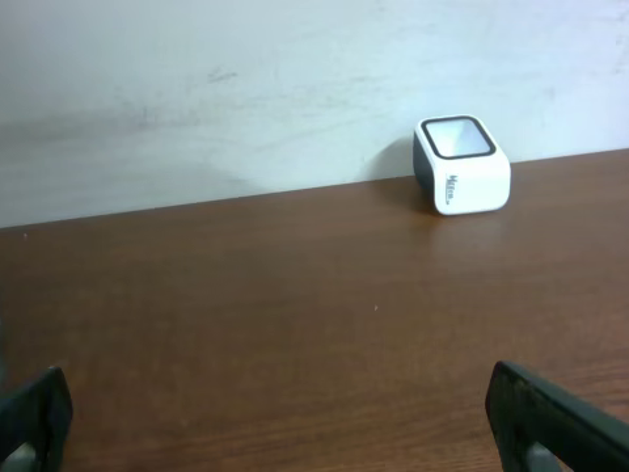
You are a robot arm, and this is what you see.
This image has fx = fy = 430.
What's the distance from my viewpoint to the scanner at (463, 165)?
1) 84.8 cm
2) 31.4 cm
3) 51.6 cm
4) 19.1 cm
3
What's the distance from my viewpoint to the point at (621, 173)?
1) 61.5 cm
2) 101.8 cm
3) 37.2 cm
1
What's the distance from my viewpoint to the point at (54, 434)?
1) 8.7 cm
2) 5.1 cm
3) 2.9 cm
1
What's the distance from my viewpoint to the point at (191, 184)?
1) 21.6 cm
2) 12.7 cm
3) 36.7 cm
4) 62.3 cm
4
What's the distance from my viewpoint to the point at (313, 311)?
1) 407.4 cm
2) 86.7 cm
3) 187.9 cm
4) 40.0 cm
4
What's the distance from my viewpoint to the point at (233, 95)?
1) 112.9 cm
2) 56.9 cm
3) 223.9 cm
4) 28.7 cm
2
